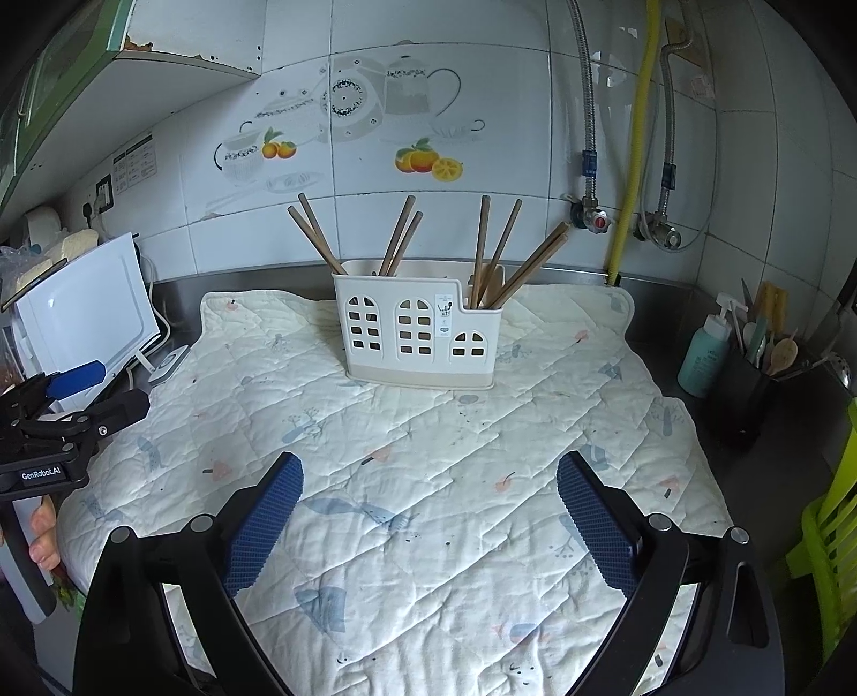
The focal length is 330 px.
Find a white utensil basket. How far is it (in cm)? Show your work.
Pixel: (408, 332)
Opposite edges: (340, 322), (499, 325)
Size in the image = sqrt((499 - 340)**2 + (325 - 322)**2) = 159 px
Real size ~ 18.7 cm
Distance from the camera = focal length * real size / size in the image = 330 * 18.7 / 159 = 38.8 cm
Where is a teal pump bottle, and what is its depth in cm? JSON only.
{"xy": [709, 344], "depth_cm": 34.4}
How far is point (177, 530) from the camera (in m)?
0.220
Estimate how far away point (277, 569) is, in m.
0.210
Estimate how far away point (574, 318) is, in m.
0.496
